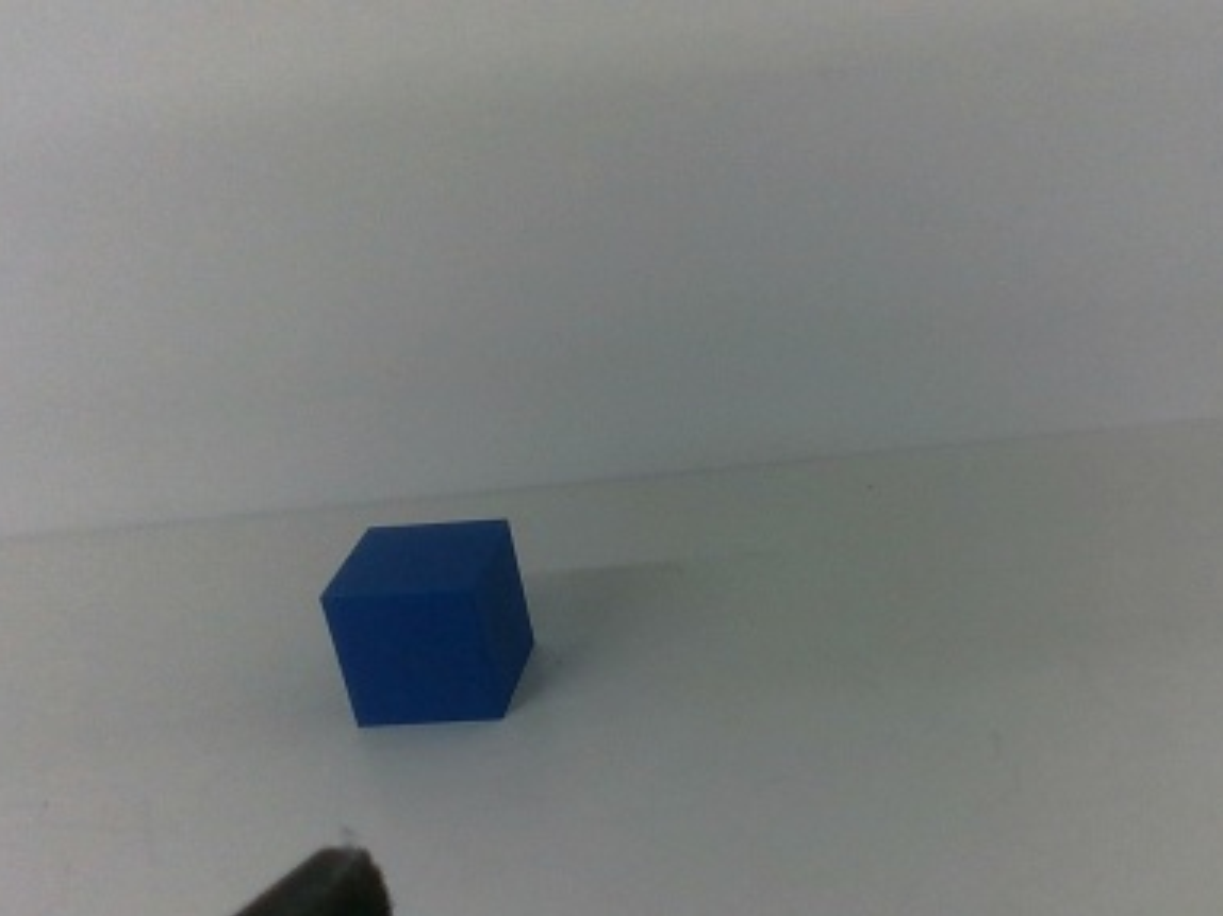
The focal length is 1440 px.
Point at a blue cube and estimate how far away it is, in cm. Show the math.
Location: (426, 611)
Edges: (331, 630), (529, 617)
Apparent size = √((529 - 331)² + (630 - 617)²) = 198 px
Physical size ≈ 7.0 cm
Depth = focal length · physical size / apparent size = 1440 · 7.0 / 198 = 50.9 cm
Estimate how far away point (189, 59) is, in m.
0.582
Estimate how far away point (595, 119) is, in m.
0.596
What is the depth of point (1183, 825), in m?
0.408
